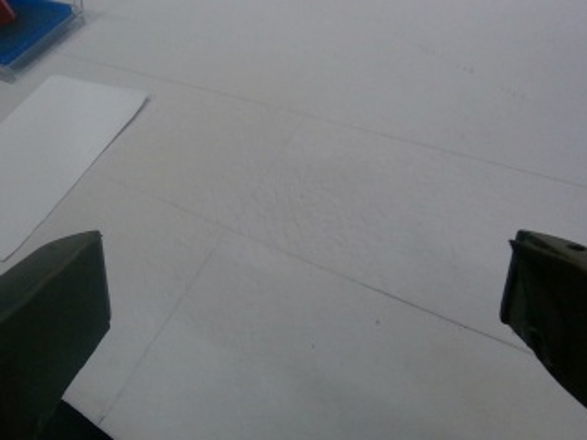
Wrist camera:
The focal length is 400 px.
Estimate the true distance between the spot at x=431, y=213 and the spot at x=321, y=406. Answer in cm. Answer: 10.7 cm
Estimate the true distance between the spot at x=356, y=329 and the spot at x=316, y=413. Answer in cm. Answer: 3.9 cm
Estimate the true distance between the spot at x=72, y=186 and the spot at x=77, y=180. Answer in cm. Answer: 0.5 cm
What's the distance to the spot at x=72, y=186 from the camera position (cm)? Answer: 24.1 cm
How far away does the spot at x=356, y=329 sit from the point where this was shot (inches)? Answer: 7.0 in
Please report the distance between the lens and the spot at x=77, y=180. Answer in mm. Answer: 243 mm
